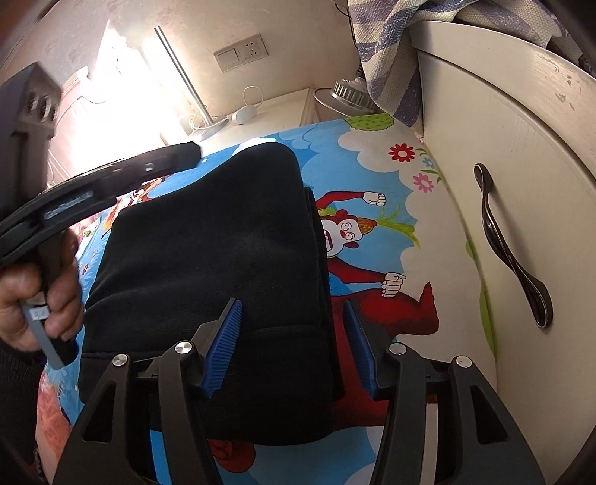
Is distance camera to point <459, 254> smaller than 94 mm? No.
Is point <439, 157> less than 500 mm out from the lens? Yes.
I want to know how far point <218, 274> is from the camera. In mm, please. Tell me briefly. About 143 mm.
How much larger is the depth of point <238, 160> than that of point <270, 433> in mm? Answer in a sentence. Depth difference is 105 mm.
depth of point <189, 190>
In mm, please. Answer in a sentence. Point <189, 190> sits about 203 mm away.
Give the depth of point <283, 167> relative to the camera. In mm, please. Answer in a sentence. It's 178 mm away.
